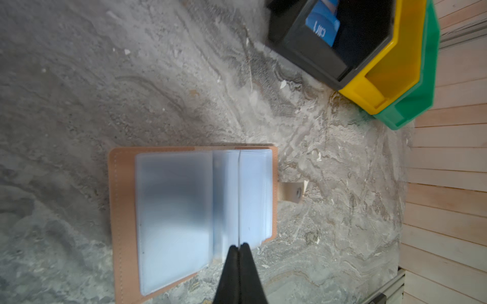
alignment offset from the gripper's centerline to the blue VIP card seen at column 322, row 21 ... right 10.4 cm, up 13.2 cm
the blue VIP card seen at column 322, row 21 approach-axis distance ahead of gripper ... 18.8 cm
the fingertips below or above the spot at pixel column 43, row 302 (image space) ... above
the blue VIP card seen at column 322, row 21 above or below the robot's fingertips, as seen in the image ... above
